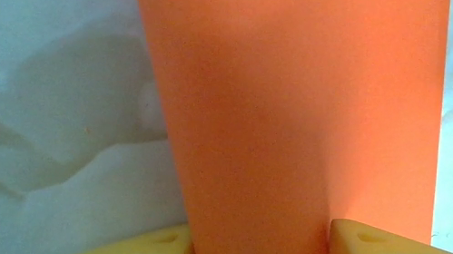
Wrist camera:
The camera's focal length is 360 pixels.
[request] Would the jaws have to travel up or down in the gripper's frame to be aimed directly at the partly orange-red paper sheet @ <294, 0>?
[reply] up
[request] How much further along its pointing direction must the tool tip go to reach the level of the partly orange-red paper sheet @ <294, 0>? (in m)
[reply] 0.008
